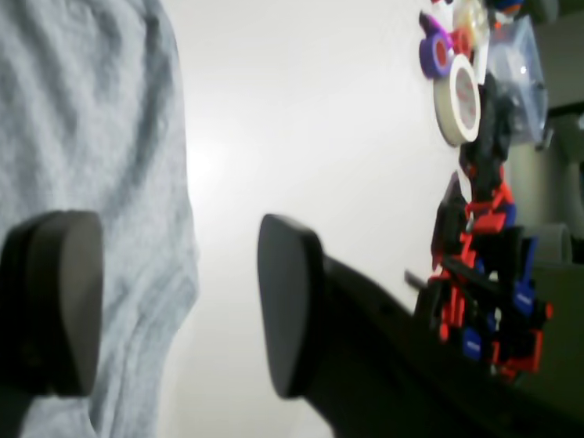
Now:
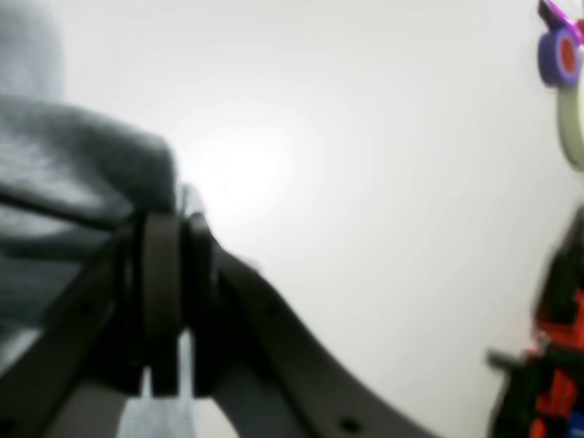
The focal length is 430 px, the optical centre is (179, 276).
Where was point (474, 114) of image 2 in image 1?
[382, 84]
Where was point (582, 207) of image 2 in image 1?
[455, 174]
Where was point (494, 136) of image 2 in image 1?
[396, 105]
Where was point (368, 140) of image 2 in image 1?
[315, 81]
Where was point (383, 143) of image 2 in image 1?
[325, 86]
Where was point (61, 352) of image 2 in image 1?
on the gripper
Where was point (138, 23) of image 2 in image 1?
out of view
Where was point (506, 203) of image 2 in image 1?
[407, 158]
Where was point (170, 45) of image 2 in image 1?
out of view
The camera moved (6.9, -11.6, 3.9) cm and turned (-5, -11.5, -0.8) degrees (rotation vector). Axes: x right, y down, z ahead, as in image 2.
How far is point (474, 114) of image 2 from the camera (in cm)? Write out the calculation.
In image 1: (382, 84)
Lens distortion: small
With the camera's turn undone = (382, 84) rotated by (5, 11.5, 0.8) degrees = (518, 11)
Shift in y = 11 - 114 = -103 px
Pixels from centre = 11 - 276 = -265 px
Depth = (focal length * move down - pixels from centre * move ahead) / shift = (430 * (-11.6) - (-265) * 3.9) / (-103) = (-4988 - (-1033.5)) / (-103) = -3954.5 / (-103) = 38.4 cm
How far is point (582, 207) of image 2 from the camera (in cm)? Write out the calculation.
In image 1: (455, 174)
Lens distortion: too large to triangulate
Estimated depth ≈ 50.5 cm
